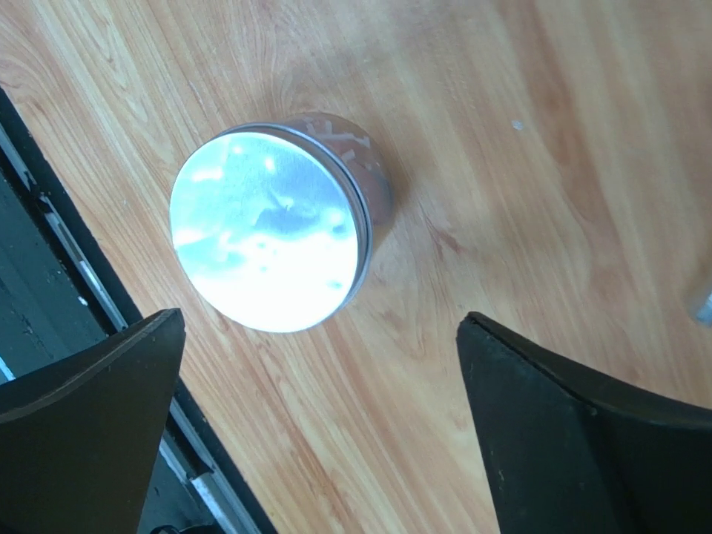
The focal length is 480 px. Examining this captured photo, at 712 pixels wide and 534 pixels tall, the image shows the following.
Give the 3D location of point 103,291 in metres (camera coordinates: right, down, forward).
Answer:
(-0.174, 0.017, 0.316)

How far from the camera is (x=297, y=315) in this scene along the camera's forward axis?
0.620 feet

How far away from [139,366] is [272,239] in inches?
3.10

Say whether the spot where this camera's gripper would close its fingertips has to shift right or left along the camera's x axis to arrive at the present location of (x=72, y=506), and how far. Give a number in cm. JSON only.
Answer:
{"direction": "left", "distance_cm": 3.8}

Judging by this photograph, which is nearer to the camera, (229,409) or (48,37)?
(48,37)

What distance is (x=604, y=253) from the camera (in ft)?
0.715

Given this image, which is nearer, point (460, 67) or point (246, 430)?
point (460, 67)

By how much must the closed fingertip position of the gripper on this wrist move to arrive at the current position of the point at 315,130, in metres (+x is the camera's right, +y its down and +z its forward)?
(-0.004, -0.071, 0.042)

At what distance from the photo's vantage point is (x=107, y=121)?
25.7cm

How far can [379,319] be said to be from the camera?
26.2cm

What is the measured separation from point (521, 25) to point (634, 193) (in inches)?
3.24

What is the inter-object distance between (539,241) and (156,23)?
21.2cm

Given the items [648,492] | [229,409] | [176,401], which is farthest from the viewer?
[176,401]

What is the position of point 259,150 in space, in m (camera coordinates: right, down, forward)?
(-0.035, -0.042, 0.169)

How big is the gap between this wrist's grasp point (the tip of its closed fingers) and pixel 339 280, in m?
0.033

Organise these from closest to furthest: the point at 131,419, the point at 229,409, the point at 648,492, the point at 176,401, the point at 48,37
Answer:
the point at 648,492
the point at 131,419
the point at 48,37
the point at 229,409
the point at 176,401

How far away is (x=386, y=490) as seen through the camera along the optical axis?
31.1 cm

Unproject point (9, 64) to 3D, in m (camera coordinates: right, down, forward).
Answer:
(-0.201, -0.117, 0.260)

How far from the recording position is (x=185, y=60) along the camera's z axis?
0.760ft

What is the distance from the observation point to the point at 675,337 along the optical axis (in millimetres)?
224

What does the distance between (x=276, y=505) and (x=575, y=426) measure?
32.0 cm

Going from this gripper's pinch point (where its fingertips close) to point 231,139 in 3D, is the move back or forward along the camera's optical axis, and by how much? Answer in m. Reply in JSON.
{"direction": "forward", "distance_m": 0.021}

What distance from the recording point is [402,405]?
280 millimetres

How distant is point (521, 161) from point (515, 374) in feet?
0.428

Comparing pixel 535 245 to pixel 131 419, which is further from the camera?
pixel 535 245

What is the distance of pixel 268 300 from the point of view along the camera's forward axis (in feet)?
0.624

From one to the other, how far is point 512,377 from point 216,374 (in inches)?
9.63
